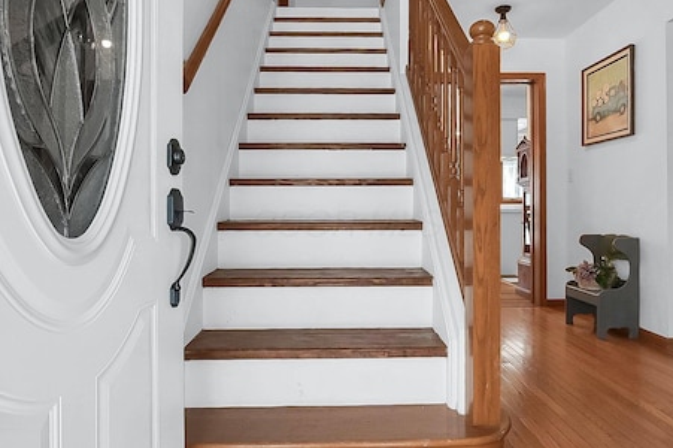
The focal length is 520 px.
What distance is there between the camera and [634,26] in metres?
3.61

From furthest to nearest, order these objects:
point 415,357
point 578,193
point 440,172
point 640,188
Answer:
point 578,193 > point 640,188 > point 440,172 > point 415,357

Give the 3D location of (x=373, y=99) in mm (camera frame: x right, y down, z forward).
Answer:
(225, -747, 3137)

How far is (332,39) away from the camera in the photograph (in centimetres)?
381

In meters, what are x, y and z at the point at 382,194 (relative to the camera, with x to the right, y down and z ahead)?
(0.22, -0.14, 2.51)

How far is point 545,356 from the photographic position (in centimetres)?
304

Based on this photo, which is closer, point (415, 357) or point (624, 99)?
point (415, 357)

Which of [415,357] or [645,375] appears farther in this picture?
[645,375]

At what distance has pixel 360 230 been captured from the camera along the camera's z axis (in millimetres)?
2272

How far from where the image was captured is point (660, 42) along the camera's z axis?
3327 millimetres

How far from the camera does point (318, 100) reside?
3.14m

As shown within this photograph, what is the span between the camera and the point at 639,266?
351 centimetres

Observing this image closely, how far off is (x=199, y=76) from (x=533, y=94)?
12.0 feet

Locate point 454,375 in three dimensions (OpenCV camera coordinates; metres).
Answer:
(0.38, 0.49, 1.69)

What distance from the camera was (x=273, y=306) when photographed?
2.01 metres

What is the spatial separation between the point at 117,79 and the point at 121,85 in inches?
0.7

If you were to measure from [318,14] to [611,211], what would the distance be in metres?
2.78

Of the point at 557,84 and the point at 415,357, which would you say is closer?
the point at 415,357

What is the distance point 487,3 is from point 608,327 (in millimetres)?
2482

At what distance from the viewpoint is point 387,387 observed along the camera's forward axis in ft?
5.75

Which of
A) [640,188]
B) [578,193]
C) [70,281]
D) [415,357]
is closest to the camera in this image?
[70,281]

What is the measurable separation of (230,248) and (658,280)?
2786 millimetres

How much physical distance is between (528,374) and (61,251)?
246cm
